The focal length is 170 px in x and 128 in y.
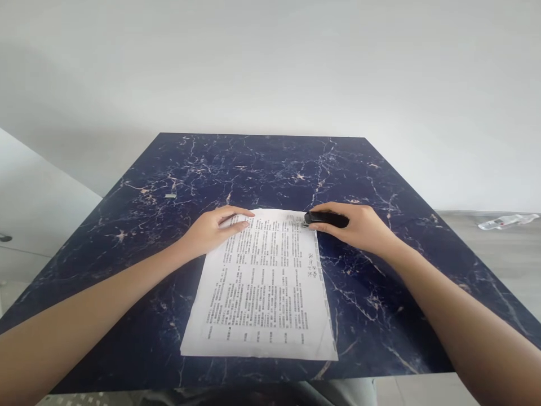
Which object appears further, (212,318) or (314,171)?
(314,171)

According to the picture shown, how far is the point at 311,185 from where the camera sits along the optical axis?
19.05 inches

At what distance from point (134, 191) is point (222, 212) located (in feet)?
0.935

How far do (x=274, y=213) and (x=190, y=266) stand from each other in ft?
0.667

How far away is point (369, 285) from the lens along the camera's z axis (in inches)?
12.15

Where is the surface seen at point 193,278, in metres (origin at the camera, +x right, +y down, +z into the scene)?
(-0.131, 0.171, 0.291)

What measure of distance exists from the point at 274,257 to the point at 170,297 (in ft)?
0.614

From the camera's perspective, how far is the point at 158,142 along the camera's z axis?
23.29 inches

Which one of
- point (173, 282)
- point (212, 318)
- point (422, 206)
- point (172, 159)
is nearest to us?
point (212, 318)

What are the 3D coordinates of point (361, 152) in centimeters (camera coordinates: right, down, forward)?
(31.9, -23.7, 62.9)

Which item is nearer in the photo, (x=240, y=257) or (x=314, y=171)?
(x=240, y=257)

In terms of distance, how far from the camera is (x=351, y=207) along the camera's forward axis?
291mm

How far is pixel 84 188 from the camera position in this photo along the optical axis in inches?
30.92

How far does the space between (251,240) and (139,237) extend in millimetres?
227

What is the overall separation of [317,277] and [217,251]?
0.187 metres

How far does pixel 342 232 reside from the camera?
0.295 metres

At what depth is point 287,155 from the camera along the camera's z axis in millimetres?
584

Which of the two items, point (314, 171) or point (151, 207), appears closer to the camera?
point (151, 207)

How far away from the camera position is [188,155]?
549 millimetres

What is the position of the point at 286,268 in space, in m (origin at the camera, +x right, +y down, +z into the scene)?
(0.028, 0.156, 0.316)

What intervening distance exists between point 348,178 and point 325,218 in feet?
0.871

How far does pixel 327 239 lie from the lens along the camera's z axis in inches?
14.35

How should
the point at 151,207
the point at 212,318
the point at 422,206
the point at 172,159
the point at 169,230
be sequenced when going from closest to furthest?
the point at 212,318
the point at 169,230
the point at 151,207
the point at 422,206
the point at 172,159
